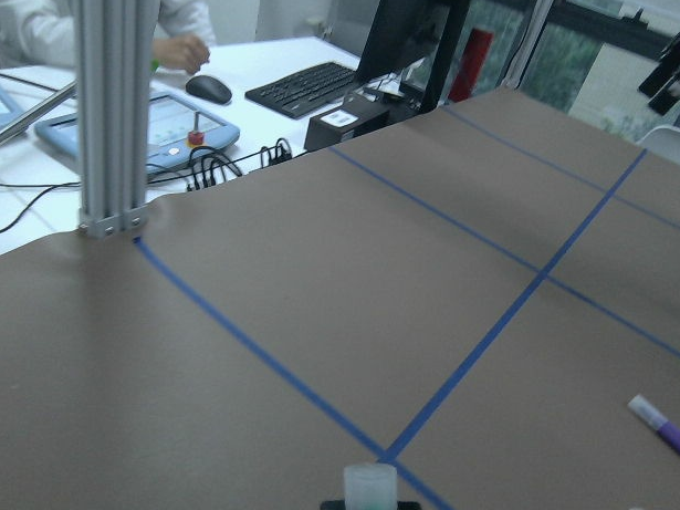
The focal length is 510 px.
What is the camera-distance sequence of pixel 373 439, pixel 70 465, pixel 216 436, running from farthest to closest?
pixel 373 439, pixel 216 436, pixel 70 465

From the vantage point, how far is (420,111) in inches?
50.88

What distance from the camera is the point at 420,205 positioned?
788mm

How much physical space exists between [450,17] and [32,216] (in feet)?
3.12

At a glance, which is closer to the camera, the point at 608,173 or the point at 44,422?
the point at 44,422

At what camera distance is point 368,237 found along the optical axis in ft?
2.24

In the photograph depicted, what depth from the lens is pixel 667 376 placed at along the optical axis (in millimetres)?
599

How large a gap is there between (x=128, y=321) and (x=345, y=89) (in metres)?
1.04

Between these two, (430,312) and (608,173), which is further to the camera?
(608,173)

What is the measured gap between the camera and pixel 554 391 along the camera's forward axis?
536 mm

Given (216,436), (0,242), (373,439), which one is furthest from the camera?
(0,242)

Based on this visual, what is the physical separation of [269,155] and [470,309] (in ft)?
1.52

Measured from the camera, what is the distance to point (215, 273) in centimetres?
55.4

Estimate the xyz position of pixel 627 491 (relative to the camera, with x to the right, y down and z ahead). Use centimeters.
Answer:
(25.6, 21.1, 45.7)

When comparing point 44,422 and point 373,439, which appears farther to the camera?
point 373,439

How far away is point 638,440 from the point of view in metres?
0.51

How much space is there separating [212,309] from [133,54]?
24.9 centimetres

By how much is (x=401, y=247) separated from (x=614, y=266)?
0.35 meters

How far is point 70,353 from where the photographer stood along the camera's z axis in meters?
0.43

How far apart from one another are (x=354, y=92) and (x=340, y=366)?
93.6 cm

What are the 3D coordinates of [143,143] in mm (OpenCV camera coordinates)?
(-204, -116, 531)

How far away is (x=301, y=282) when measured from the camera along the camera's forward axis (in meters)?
0.58

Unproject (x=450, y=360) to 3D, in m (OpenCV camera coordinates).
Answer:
(0.115, 0.109, 0.536)
